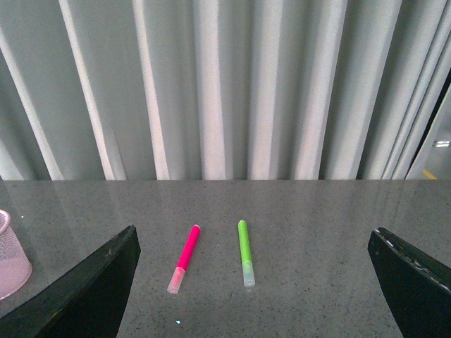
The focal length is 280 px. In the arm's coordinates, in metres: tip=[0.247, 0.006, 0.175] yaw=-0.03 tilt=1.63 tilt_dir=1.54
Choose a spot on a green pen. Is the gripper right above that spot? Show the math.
Green pen: at (244, 251)
Going straight down, the gripper lands: below the image
Gap right in the image ~ 0.016 m
Gap up in the image ~ 0.264 m
Image right, in the arm's axes = (cos(yaw), sin(yaw)) = (cos(-0.03), sin(-0.03)) = (1.000, -0.030)
Image up, in the arm's axes = (-sin(yaw), cos(yaw)) = (0.030, 1.000)
Move = gap right * image right + gap up * image up = 0.016 * (1.000, -0.030) + 0.264 * (0.030, 1.000) = (0.024, 0.264) m
Target = tip + move = (0.247, 0.006) + (0.024, 0.264) = (0.271, 0.270) m
Distance to move = sqrt(0.024**2 + 0.264**2) = 0.265 m
Lined up (within 0.02 m)? 0.265 >= 0.02, so no
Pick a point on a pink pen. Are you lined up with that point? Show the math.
Pink pen: at (184, 258)
Going straight down, the gripper lands: below the image
Gap right in the image ~ -0.077 m
Gap up in the image ~ 0.249 m
Image right, in the arm's axes = (cos(yaw), sin(yaw)) = (cos(-0.03), sin(-0.03)) = (1.000, -0.030)
Image up, in the arm's axes = (-sin(yaw), cos(yaw)) = (0.030, 1.000)
Move = gap right * image right + gap up * image up = -0.077 * (1.000, -0.030) + 0.249 * (0.030, 1.000) = (-0.070, 0.251) m
Target = tip + move = (0.247, 0.006) + (-0.070, 0.251) = (0.177, 0.257) m
Distance to move = sqrt((-0.070)**2 + 0.251**2) = 0.261 m
Lined up (within 0.02 m)? 0.261 >= 0.02, so no
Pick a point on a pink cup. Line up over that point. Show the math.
Pink cup: at (9, 255)
Going straight down, the gripper lands: below the image
Gap right in the image ~ -0.311 m
Gap up in the image ~ 0.212 m
Image right, in the arm's axes = (cos(yaw), sin(yaw)) = (cos(-0.03), sin(-0.03)) = (1.000, -0.030)
Image up, in the arm's axes = (-sin(yaw), cos(yaw)) = (0.030, 1.000)
Move = gap right * image right + gap up * image up = -0.311 * (1.000, -0.030) + 0.212 * (0.030, 1.000) = (-0.305, 0.221) m
Target = tip + move = (0.247, 0.006) + (-0.305, 0.221) = (-0.058, 0.227) m
Distance to move = sqrt((-0.305)**2 + 0.221**2) = 0.377 m
Lined up before the move (within 0.02 m)? 0.377 >= 0.02, so no
